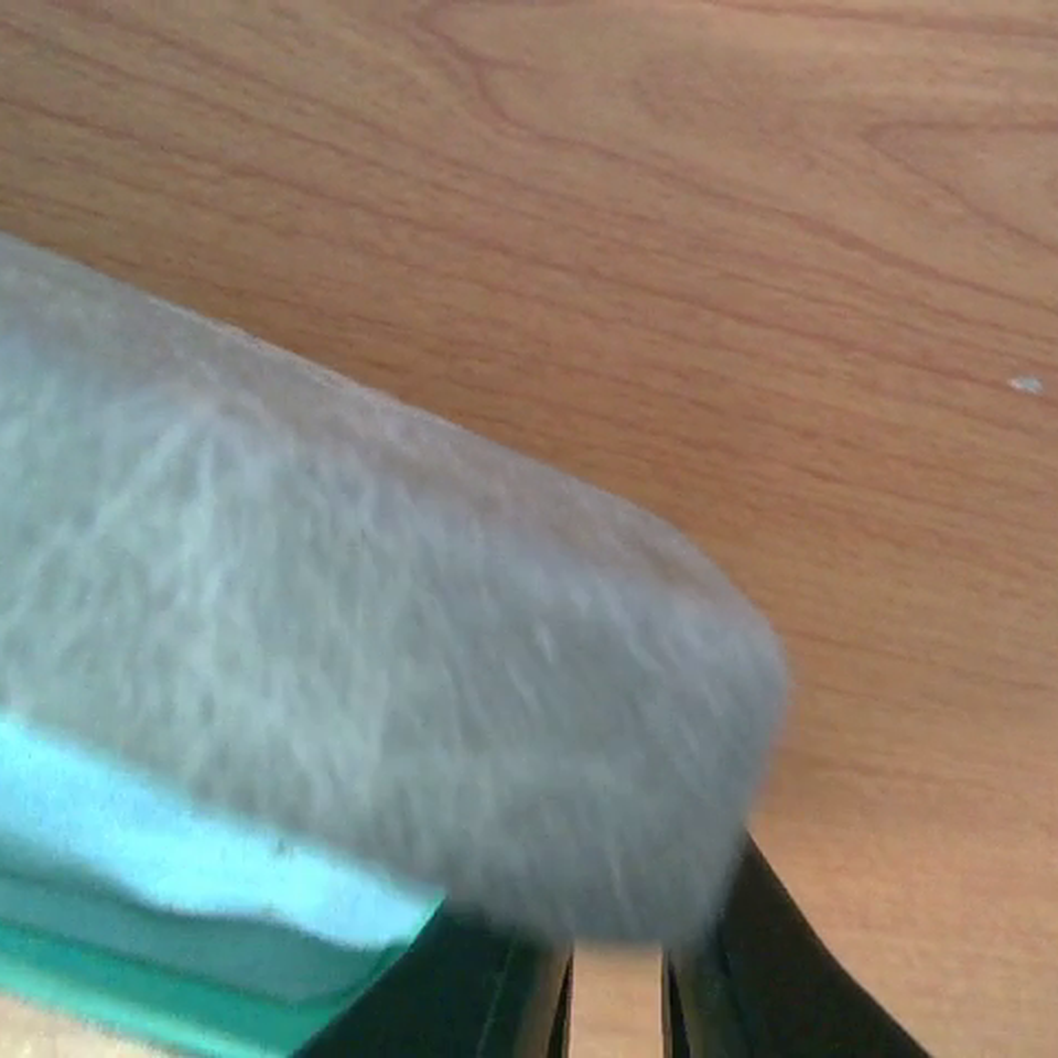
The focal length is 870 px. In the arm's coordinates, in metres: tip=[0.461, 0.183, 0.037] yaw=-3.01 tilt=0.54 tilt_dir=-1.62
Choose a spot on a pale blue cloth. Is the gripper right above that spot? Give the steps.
Pale blue cloth: pixel (9, 799)
Going straight down, the gripper lands at: (604, 764)
Offset right in the picture ≈ -0.077 m
Offset up in the picture ≈ -0.001 m
Picture right, in the arm's axes = (cos(yaw), sin(yaw)) = (cos(-3.01), sin(-3.01)) = (-0.991, -0.131)
Picture up, in the arm's axes = (-sin(yaw), cos(yaw)) = (0.131, -0.991)
Move = offset right · picture right + offset up · picture up = -0.077 · (-0.991, -0.131) + (-0.001) · (0.131, -0.991) = (0.076, 0.011) m
Goal = tip + move = (0.461, 0.183) + (0.076, 0.011) = (0.537, 0.194) m
Distance to move = √(0.076² + 0.011²) = 0.077 m
Lined up (within 0.02 m)? 0.077 ≥ 0.02, so no
